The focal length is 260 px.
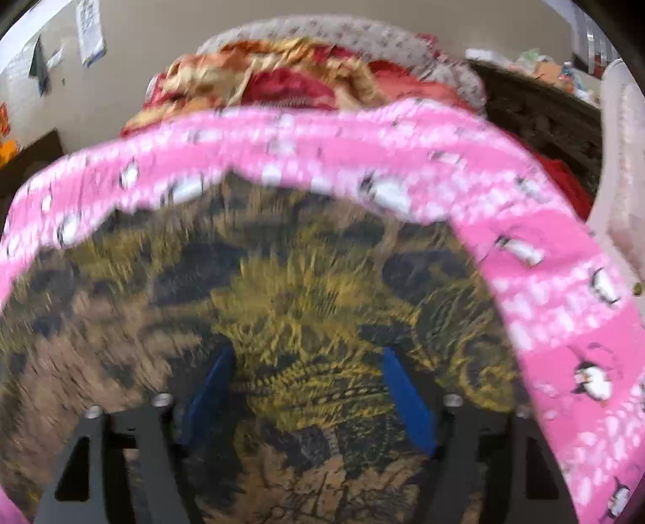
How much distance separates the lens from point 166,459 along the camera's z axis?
4.1 cm

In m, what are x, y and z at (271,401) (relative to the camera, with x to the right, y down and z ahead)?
(-0.022, 0.062, 0.102)

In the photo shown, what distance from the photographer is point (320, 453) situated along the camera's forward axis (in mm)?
84

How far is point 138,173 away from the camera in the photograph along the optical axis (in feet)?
0.760

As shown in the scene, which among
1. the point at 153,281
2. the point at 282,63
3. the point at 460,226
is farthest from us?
the point at 282,63

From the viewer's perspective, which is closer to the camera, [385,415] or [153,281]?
[385,415]

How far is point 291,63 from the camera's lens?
594 millimetres

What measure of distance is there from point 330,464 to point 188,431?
0.191 ft

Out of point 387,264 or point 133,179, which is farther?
point 133,179

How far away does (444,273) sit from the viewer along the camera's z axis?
148 mm

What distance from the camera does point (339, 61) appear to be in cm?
60.6

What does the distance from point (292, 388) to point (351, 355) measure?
32 millimetres

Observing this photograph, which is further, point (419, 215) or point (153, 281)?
point (419, 215)

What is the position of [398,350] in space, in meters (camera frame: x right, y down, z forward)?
(0.033, 0.038, 0.103)

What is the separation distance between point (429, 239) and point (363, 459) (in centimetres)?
14.3

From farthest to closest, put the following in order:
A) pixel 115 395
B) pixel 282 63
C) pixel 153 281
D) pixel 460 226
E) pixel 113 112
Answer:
pixel 113 112, pixel 282 63, pixel 460 226, pixel 153 281, pixel 115 395

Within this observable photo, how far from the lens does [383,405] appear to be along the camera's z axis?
0.325 ft

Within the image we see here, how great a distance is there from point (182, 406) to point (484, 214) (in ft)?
0.861

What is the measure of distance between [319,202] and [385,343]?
0.376ft

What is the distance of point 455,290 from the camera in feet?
0.448

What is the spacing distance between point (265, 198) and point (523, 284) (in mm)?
214

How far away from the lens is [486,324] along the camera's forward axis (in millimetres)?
116

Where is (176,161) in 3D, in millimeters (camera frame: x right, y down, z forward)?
(-157, -113, 234)
